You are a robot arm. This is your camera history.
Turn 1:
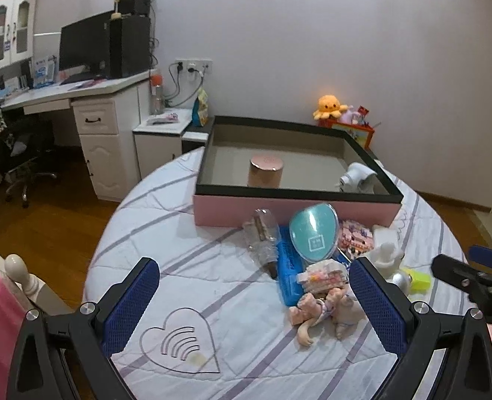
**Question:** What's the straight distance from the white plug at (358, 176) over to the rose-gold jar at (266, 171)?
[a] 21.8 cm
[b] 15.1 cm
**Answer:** b

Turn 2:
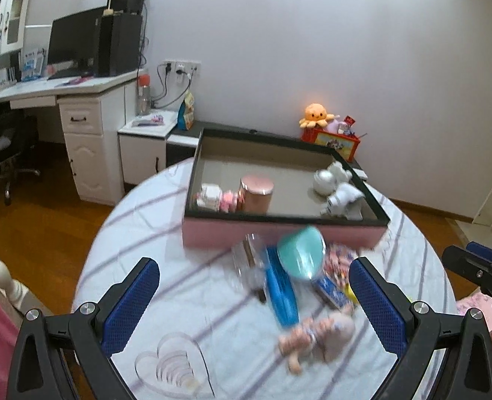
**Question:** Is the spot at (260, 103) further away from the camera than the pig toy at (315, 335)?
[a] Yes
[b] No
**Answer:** a

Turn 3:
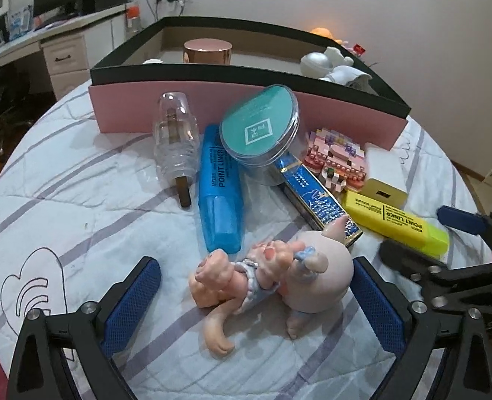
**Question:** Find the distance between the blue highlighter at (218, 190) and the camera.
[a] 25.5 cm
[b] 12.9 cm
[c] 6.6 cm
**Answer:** b

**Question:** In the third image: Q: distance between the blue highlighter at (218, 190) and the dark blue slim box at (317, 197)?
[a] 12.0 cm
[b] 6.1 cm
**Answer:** b

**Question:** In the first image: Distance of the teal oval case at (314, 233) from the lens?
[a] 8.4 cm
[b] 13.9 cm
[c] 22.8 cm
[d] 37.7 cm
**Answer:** c

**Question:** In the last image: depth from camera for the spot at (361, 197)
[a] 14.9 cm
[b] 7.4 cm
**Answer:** a

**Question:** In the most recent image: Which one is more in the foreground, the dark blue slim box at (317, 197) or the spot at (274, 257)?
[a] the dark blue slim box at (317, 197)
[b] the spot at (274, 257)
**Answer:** b

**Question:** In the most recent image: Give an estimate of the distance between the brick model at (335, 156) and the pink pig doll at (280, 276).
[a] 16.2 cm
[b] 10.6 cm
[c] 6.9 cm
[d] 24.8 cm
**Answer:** b

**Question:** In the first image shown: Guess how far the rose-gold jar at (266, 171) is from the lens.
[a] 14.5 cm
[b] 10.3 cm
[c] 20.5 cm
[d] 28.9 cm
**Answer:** d

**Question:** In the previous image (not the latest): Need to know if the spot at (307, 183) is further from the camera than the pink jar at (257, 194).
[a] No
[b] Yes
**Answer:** b

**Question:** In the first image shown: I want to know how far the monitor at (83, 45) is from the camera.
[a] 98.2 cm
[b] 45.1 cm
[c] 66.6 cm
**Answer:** a

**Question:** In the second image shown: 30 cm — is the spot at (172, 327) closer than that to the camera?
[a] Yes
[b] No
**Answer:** a

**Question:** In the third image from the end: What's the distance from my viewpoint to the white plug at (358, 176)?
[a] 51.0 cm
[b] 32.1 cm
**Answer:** b

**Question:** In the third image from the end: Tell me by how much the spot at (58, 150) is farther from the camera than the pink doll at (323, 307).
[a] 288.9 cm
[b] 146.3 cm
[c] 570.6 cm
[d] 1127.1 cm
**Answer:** b

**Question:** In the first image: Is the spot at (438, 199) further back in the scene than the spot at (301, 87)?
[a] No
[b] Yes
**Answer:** b

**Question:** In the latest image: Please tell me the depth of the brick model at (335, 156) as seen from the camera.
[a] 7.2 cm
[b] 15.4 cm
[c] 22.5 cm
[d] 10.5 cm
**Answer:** b

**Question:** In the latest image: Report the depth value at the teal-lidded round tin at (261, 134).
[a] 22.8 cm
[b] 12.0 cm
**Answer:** b

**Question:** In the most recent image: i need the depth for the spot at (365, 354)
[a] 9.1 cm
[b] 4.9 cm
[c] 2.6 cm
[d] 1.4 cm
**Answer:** a

